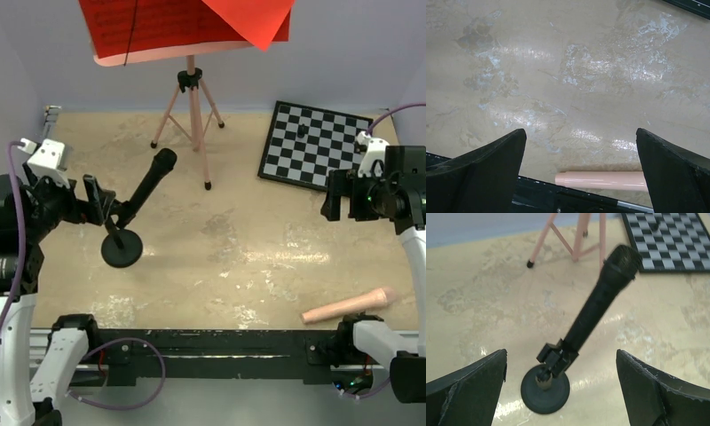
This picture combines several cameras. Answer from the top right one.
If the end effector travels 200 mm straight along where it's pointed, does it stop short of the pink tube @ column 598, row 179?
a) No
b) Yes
a
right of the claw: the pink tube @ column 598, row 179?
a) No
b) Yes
b
